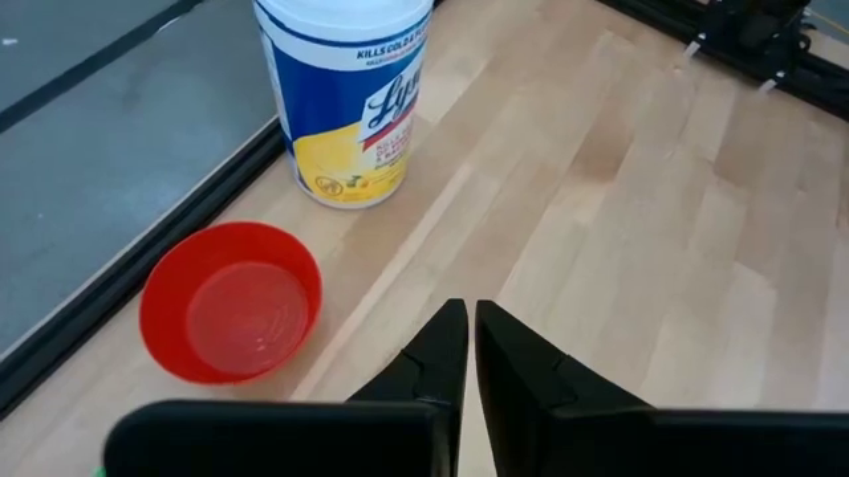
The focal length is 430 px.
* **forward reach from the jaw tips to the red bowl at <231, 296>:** 20.7 centimetres
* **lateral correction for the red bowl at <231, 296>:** Left
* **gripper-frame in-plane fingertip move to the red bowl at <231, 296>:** Left: 16.7 centimetres and down: 10.0 centimetres
